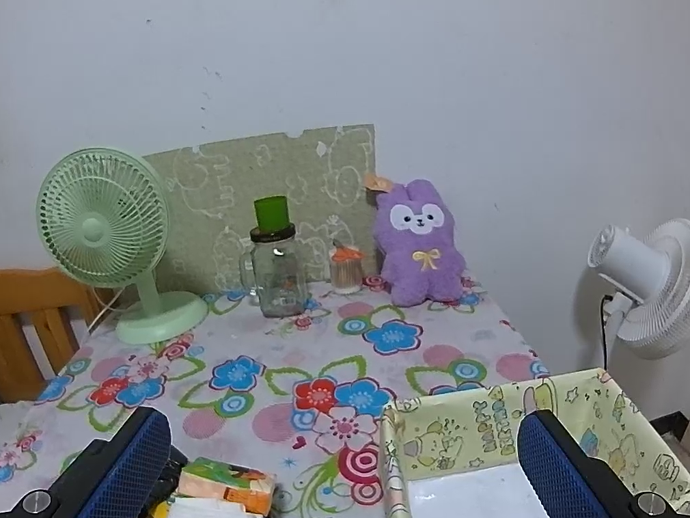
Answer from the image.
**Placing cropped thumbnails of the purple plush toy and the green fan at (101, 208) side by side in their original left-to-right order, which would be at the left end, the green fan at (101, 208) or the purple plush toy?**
the green fan

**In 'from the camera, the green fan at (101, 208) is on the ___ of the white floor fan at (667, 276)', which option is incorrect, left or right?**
right

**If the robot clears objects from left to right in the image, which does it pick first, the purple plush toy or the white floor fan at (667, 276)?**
the purple plush toy

